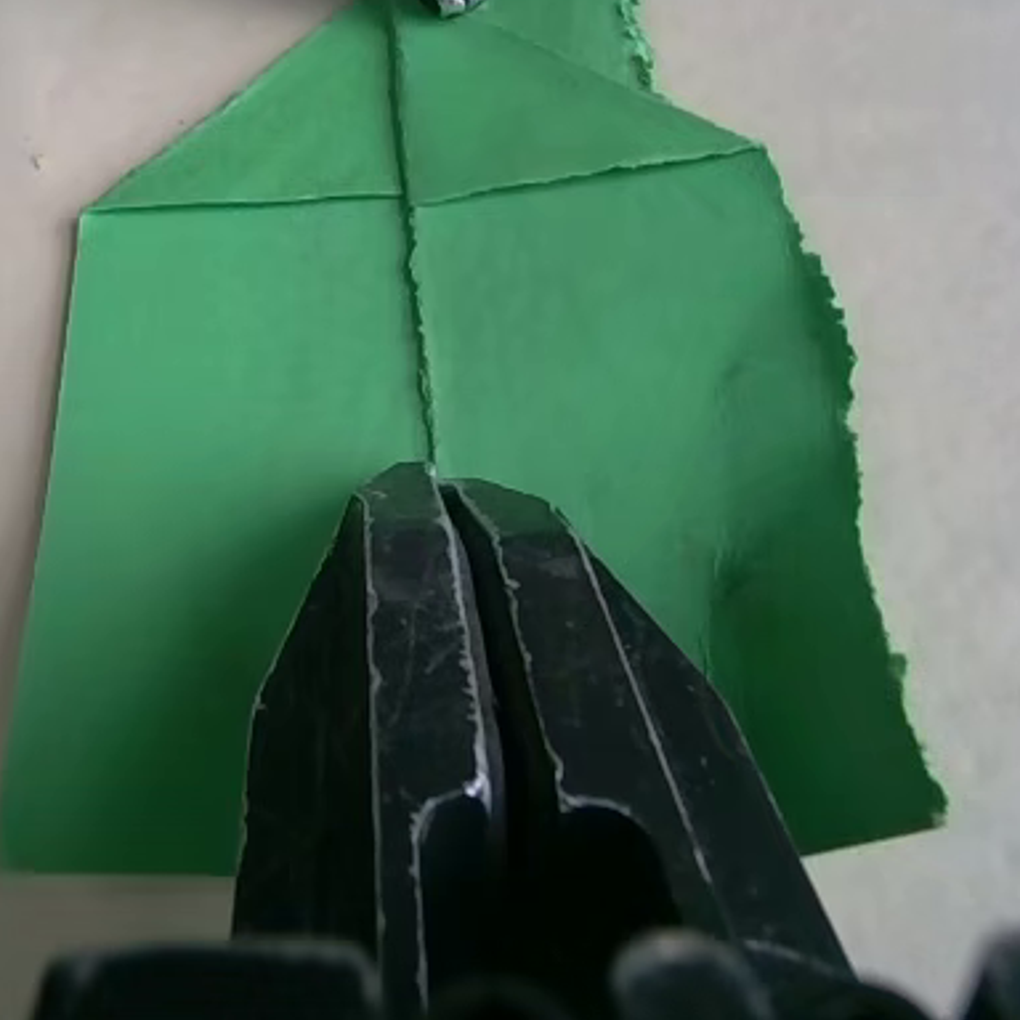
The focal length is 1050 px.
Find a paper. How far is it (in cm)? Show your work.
Location: (447, 243)
Opposite edges: (68, 349), (835, 318)
Span in the image = sqrt((835 - 68)**2 + (349 - 318)**2) = 768 px
Physical span ~ 8.7 cm
Distance = focal length * physical span / span in the image = 1050 * 8.7 / 768 = 11.9 cm
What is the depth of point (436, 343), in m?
0.116
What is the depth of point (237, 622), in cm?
10.5
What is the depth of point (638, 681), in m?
0.066
